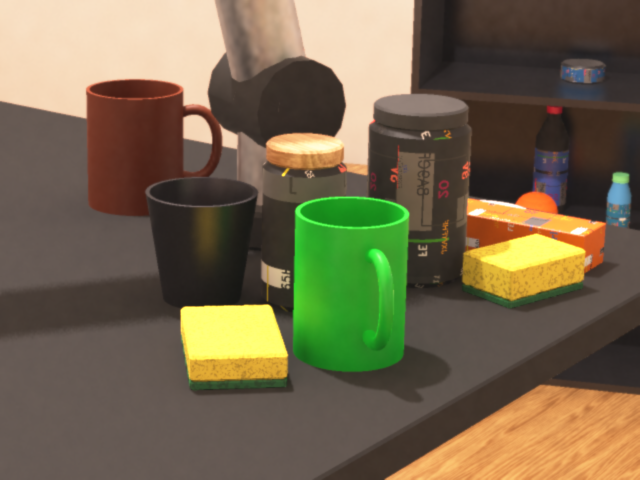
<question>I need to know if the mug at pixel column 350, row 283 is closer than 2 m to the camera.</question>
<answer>yes</answer>
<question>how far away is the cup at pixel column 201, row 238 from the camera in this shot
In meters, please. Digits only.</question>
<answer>1.30</answer>
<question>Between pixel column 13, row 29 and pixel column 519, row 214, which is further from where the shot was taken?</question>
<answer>pixel column 13, row 29</answer>
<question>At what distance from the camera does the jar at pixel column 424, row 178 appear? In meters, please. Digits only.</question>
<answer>1.36</answer>
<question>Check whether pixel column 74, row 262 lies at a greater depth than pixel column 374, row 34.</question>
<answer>no</answer>
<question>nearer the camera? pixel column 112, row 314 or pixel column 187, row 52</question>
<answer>pixel column 112, row 314</answer>
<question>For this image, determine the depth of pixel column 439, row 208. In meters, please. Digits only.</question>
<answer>1.37</answer>
